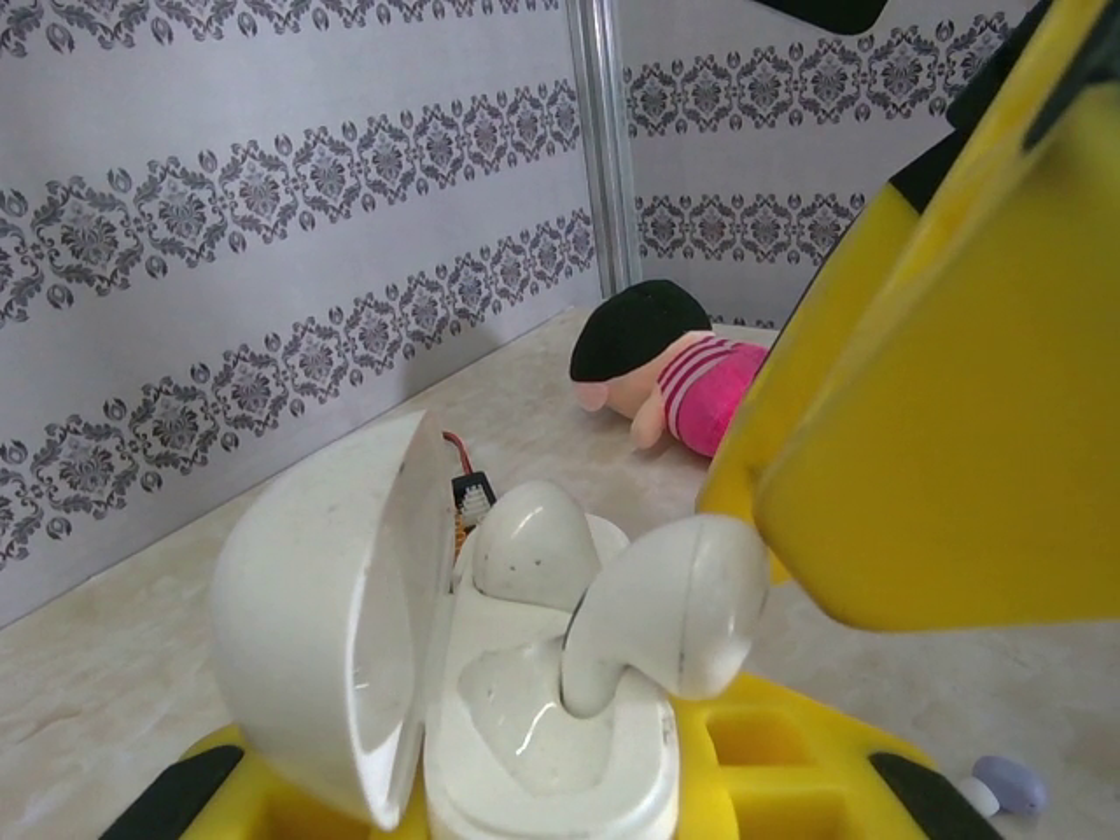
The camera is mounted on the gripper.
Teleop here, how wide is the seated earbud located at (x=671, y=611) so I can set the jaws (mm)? 18mm.
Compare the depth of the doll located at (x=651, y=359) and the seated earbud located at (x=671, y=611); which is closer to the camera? The seated earbud.
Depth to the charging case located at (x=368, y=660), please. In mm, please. 51mm.
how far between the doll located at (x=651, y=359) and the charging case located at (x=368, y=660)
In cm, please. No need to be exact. 44cm.
